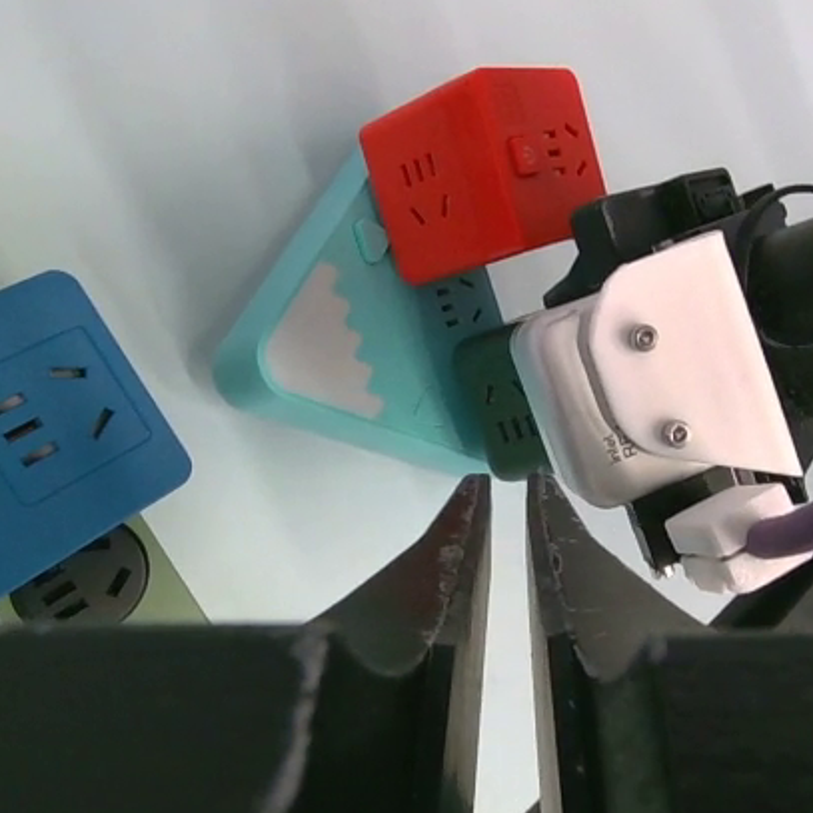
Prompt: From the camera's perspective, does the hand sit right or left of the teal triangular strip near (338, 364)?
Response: right

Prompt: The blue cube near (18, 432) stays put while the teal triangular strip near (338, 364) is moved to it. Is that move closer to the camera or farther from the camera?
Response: closer

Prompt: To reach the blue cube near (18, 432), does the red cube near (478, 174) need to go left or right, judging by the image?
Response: left

